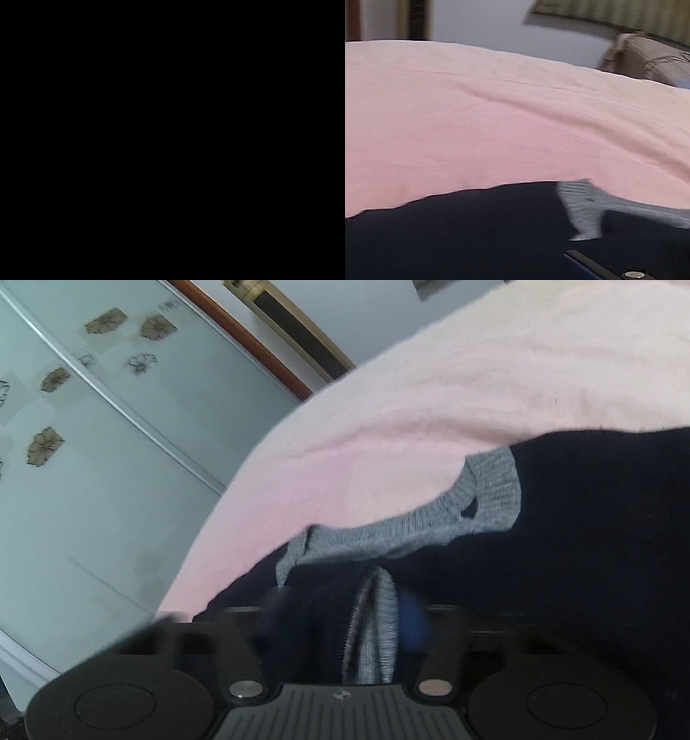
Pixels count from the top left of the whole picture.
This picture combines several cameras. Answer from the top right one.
Question: What's the distance from my viewpoint to the dark navy garment located at (451, 246) (centimetres)?
Answer: Around 22.5 centimeters.

Question: Pixel (516, 92) or pixel (456, 234), which one's closer?
Answer: Pixel (456, 234).

Question: Report the depth value at the bed located at (404, 119). I need it in centimetres.
Answer: Around 36.8 centimeters.

Question: Guess how far pixel (381, 38) is from the lens. I need it in centimetres.
Answer: Around 136.2 centimeters.

